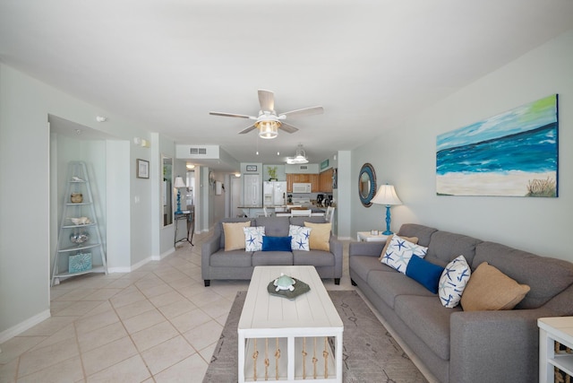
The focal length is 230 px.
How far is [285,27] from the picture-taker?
5.11 ft

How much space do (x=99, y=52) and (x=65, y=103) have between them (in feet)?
4.35

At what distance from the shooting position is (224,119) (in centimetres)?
356

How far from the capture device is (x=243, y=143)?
529 centimetres

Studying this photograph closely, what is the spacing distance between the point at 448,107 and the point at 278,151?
168 inches

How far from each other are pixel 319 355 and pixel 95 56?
2.97 meters

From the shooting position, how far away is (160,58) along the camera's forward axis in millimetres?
1938

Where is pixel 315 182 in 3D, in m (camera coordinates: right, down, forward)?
(1.12, -0.35, 8.80)

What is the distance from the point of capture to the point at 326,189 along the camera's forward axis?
25.8ft

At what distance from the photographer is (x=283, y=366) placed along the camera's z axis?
61.7 inches

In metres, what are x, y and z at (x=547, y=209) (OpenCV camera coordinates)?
(2.00, 0.14, 1.75)

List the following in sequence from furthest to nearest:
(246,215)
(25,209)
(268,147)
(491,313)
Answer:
(246,215) > (268,147) > (25,209) > (491,313)

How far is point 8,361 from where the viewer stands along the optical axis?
1.82m

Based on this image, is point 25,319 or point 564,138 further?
point 25,319

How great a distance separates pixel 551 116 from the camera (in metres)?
1.70

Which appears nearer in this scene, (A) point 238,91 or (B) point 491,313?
(B) point 491,313

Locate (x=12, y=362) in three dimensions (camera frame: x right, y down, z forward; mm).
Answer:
(-2166, 1350, 1799)

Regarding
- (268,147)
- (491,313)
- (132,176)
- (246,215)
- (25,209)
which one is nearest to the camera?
(491,313)

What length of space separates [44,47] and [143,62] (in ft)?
2.28

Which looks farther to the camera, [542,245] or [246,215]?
[246,215]

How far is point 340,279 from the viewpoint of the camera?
3.42m

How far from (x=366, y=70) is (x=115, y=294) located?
3.95 meters

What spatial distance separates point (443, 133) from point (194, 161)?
17.7 ft
